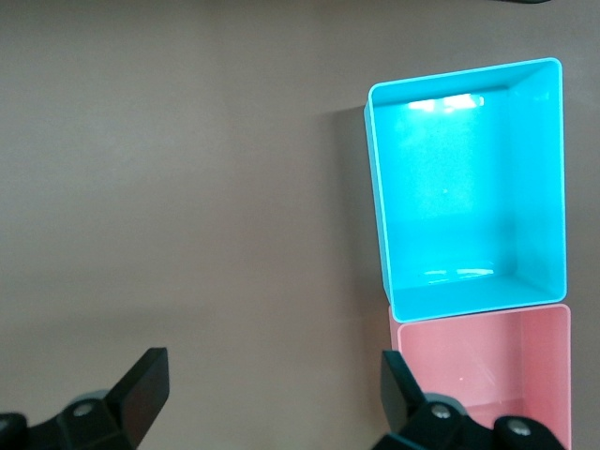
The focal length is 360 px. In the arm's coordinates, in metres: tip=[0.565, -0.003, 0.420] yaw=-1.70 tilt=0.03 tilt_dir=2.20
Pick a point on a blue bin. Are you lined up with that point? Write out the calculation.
Blue bin: pixel (469, 302)
Going straight down, the gripper lands at: (299, 228)
Error right in the picture ≈ 0.238 m
Error up in the picture ≈ -0.095 m
Picture right, in the arm's axes = (cos(yaw), sin(yaw)) = (cos(-1.70), sin(-1.70)) = (-0.129, -0.992)
Picture up, in the arm's axes = (-sin(yaw), cos(yaw)) = (0.992, -0.129)
Move = error right × picture right + error up × picture up = 0.238 × (-0.129, -0.992) + (-0.095) × (0.992, -0.129) = (-0.125, -0.224) m
Target = tip + move = (0.565, -0.003) + (-0.125, -0.224) = (0.440, -0.227) m
Length of the move = √((-0.125)² + (-0.224)²) = 0.257 m
Lined up (within 0.02 m)? 0.257 ≥ 0.02, so no
